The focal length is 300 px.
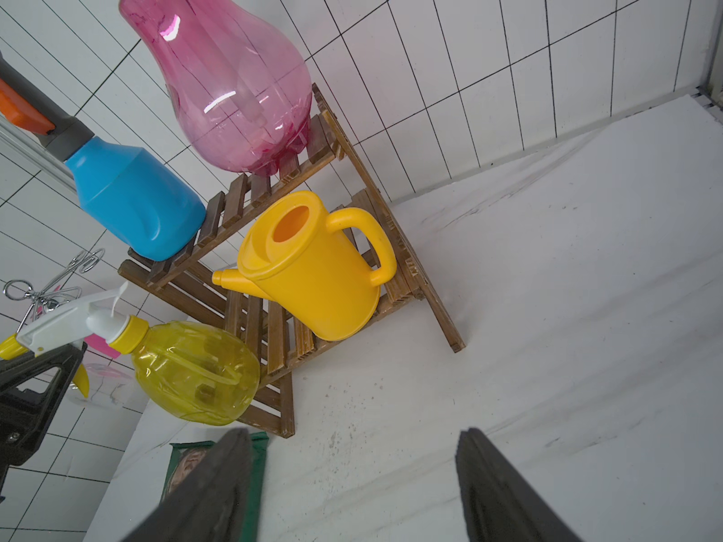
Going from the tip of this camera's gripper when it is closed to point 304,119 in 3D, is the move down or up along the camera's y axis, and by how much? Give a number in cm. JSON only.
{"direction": "up", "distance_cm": 19.5}

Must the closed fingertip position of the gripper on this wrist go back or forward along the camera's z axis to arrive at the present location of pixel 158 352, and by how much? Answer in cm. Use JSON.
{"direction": "forward", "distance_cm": 17.5}

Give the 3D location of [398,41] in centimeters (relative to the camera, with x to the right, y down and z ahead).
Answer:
(5.6, -32.9, 46.7)

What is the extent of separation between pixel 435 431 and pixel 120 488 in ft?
2.183

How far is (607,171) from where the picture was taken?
0.447m

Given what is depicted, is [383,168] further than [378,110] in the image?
Yes

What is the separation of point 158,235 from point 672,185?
0.625 metres

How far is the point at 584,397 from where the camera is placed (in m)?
0.318

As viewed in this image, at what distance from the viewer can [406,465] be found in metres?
0.364

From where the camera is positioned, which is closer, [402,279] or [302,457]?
[402,279]

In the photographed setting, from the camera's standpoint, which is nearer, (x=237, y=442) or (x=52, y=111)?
(x=237, y=442)

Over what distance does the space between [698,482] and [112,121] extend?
0.989m

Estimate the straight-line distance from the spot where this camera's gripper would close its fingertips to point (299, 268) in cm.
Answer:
17.0

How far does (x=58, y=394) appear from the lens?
0.241 m

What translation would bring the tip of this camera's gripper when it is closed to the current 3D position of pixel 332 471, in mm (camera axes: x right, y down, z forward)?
(-38, 200, 310)

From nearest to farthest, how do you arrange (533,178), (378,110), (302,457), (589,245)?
(589,245) → (302,457) → (533,178) → (378,110)

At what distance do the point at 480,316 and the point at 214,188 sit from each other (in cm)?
65.7

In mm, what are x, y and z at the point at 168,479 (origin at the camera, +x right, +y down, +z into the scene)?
(-297, 300, 457)

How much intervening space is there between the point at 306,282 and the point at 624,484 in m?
0.323

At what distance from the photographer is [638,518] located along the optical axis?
0.845 feet

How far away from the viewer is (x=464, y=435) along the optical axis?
0.296ft

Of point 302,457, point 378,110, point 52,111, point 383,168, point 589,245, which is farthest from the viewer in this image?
point 383,168

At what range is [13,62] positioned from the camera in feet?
1.799

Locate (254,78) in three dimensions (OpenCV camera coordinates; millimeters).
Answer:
(-94, -157, 262)

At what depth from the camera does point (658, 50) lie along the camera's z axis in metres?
0.445

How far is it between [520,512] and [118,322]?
0.311 meters

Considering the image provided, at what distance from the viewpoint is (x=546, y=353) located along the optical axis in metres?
0.357
